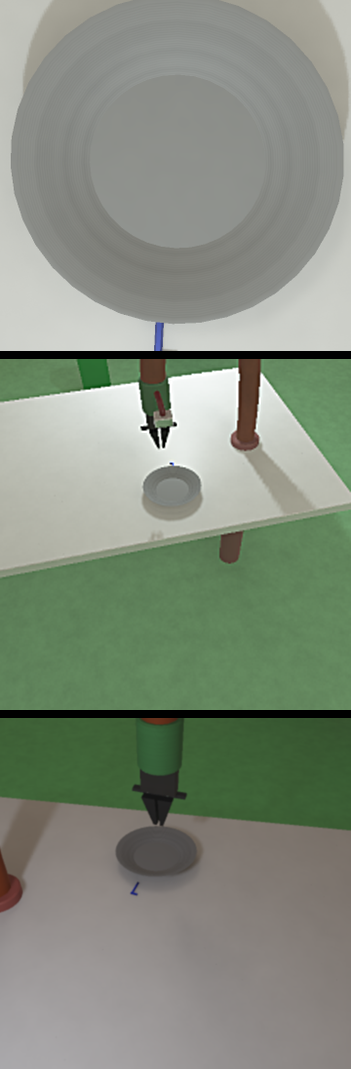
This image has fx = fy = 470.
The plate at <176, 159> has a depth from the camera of 0.25 m.
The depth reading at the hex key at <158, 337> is 0.27 m.
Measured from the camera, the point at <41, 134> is 0.24 m away.
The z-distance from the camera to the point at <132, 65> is 0.23 m.
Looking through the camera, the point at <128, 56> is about 0.23 m away.
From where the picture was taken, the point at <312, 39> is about 0.24 m away.
